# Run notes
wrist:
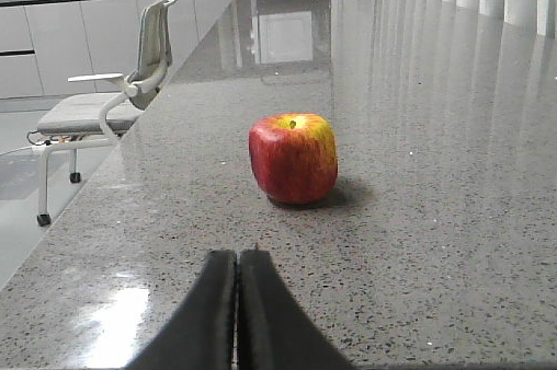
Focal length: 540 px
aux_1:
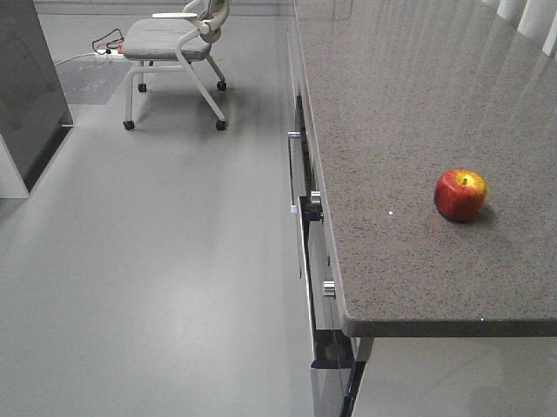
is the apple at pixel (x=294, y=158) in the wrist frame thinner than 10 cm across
yes
